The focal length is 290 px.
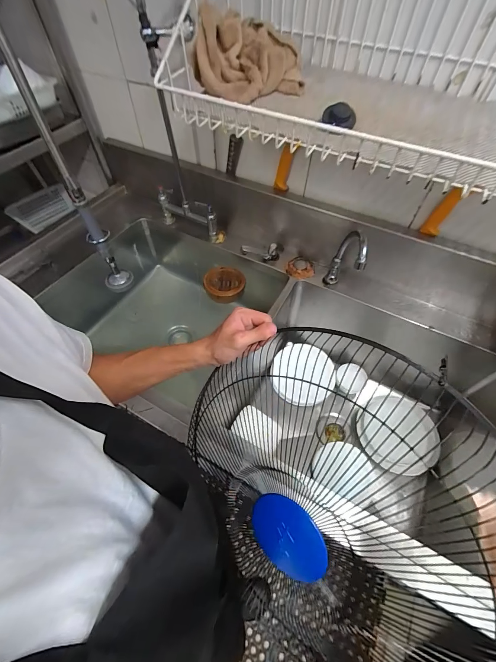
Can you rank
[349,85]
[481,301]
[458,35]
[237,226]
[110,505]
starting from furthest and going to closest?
[237,226], [481,301], [349,85], [458,35], [110,505]

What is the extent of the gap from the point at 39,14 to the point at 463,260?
1.302m

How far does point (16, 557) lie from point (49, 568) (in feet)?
0.072

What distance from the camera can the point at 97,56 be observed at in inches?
33.74

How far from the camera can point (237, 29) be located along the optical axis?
49.9 cm

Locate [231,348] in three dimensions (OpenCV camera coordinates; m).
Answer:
(-0.024, 0.025, 0.408)

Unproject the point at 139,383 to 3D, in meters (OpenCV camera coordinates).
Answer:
(-0.168, 0.081, 0.444)

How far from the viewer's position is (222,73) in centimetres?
54.4

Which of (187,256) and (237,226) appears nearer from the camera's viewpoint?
(237,226)

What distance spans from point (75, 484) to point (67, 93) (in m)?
1.243

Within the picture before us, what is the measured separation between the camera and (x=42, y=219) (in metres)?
1.216

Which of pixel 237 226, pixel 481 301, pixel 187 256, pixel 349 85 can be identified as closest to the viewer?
pixel 349 85

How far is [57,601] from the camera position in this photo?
0.156 m

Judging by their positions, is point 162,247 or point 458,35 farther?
point 162,247

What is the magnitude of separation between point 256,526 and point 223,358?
22.4 cm

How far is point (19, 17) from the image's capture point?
805 mm

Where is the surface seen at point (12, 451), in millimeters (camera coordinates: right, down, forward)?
(-141, 72, 171)

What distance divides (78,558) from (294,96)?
70.5 centimetres

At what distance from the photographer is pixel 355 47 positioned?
1.860ft

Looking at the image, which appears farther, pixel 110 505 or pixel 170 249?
pixel 170 249

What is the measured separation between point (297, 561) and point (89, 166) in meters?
1.391

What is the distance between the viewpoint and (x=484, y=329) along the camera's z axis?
30.60 inches

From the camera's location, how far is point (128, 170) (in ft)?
3.453
